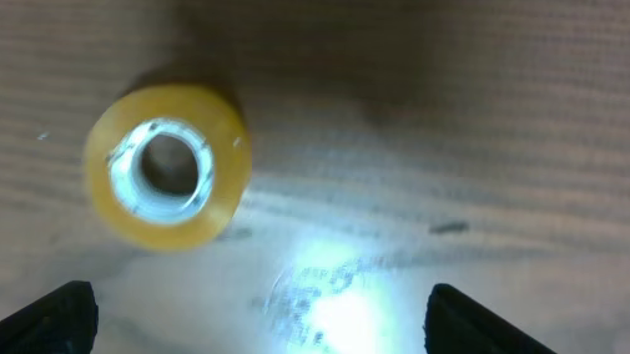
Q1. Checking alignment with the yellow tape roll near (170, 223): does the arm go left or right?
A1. left

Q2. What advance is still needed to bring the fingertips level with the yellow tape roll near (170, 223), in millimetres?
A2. 45 mm

